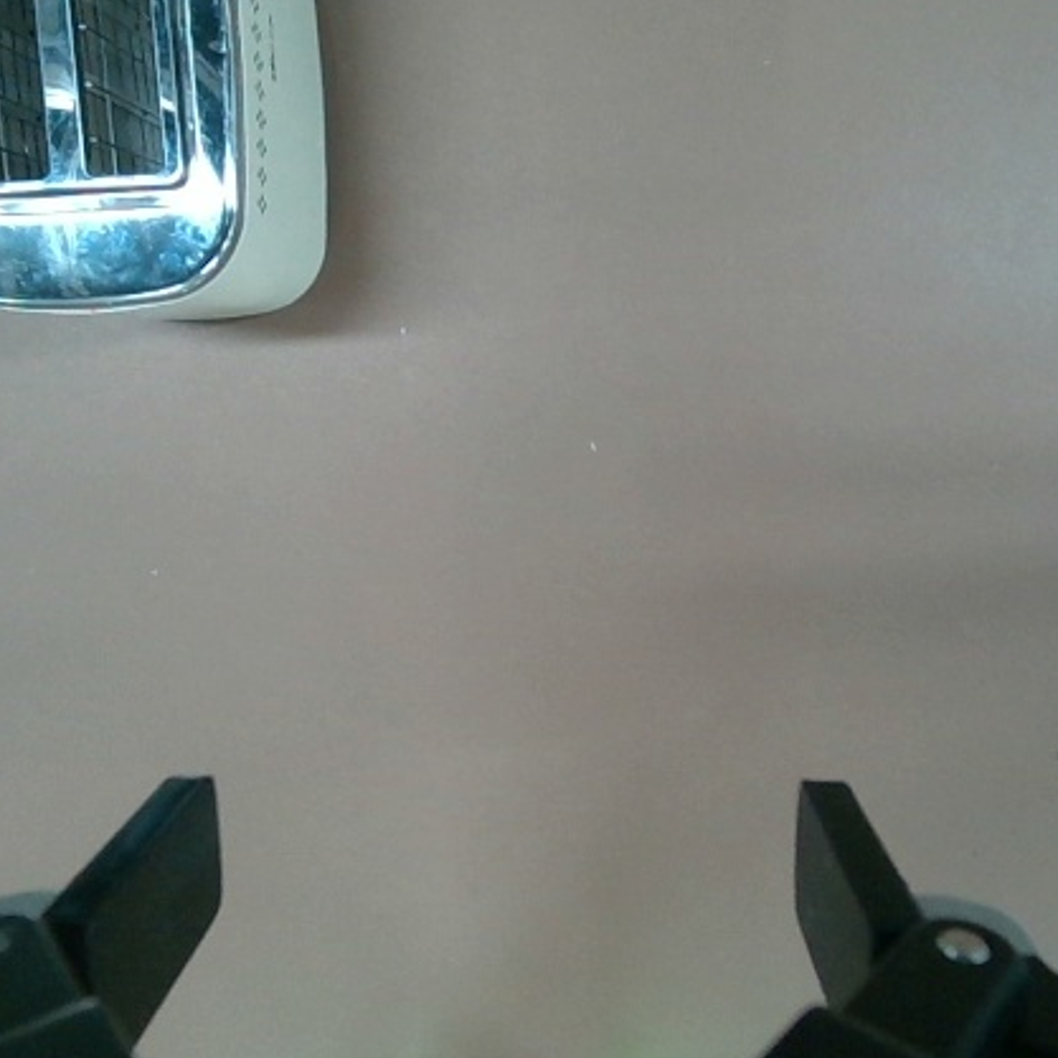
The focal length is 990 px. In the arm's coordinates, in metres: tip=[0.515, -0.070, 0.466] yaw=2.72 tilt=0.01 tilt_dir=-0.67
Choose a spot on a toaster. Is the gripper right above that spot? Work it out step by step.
Toaster: pixel (100, 24)
Where the gripper would land: (562, 502)
Gap right in the picture ≈ -0.209 m
Gap up in the picture ≈ 0.248 m
Picture right, in the arm's axes = (cos(yaw), sin(yaw)) = (cos(2.72), sin(2.72)) = (-0.912, 0.409)
Picture up, in the arm's axes = (-sin(yaw), cos(yaw)) = (-0.409, -0.912)
Move = gap right · picture right + gap up · picture up = -0.209 · (-0.912, 0.409) + 0.248 · (-0.409, -0.912) = (0.089, -0.312) m
Target = tip + move = (0.515, -0.070) + (0.089, -0.312) = (0.604, -0.382) m
Length of the move = √(0.089² + (-0.312)²) = 0.324 m
Lined up (within 0.02 m)? 0.324 ≥ 0.02, so no
